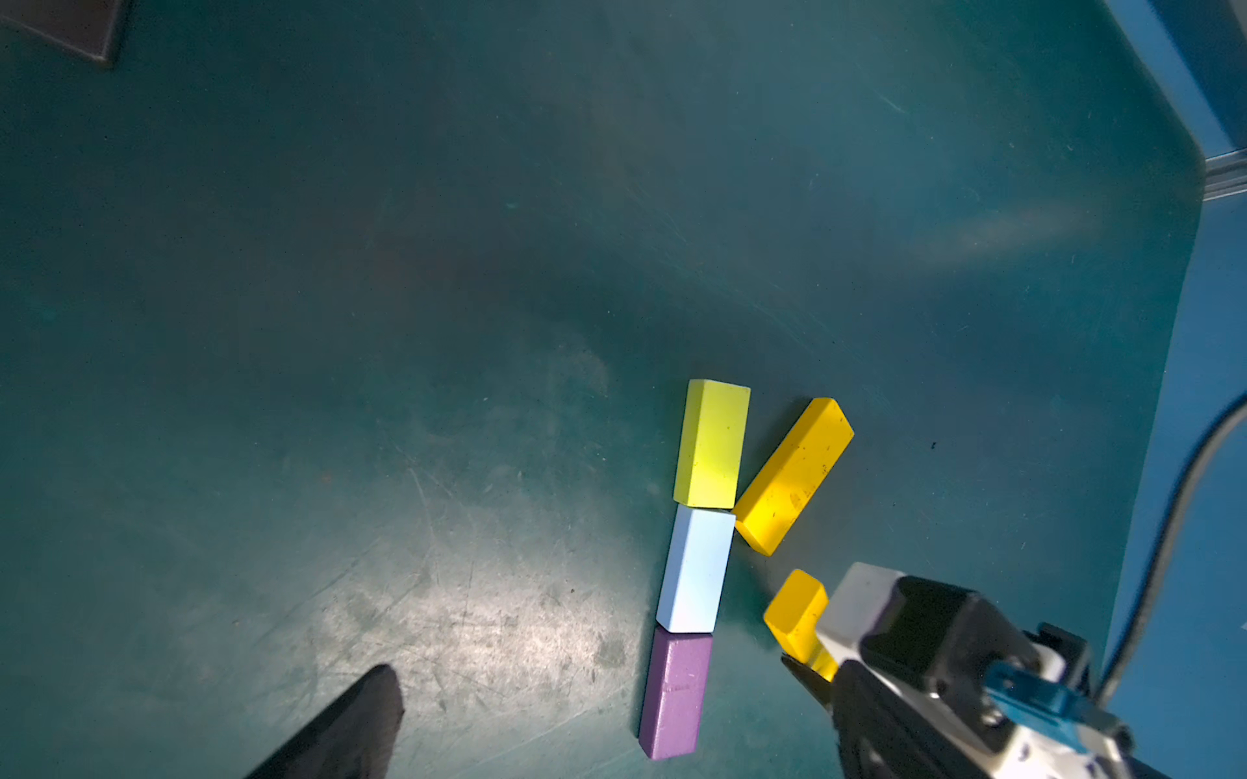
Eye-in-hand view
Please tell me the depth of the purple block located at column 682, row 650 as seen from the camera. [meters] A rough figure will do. Close to 0.22 m.
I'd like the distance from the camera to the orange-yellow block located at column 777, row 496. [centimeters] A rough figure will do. It's 24 cm away.
